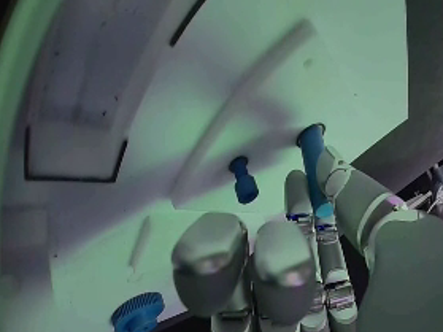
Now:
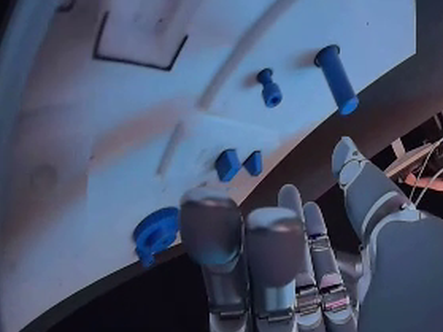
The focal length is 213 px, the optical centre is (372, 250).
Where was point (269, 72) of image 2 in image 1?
[243, 160]
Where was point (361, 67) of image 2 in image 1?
[348, 142]
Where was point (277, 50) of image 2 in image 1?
[248, 137]
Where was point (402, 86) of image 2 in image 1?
[394, 151]
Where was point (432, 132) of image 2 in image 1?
[424, 184]
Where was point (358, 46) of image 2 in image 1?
[344, 121]
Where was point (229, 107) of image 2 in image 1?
[201, 200]
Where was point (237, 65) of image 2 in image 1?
[203, 158]
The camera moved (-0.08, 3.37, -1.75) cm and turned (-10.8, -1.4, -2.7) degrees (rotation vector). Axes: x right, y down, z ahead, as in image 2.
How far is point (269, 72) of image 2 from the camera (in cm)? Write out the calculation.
Same point in image 1: (243, 160)
Lens distortion: too large to triangulate
Estimated depth ≈ 11.8 cm
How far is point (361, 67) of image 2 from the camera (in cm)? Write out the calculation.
Same point in image 1: (348, 142)
Lens distortion: too large to triangulate
Estimated depth ≈ 19.0 cm
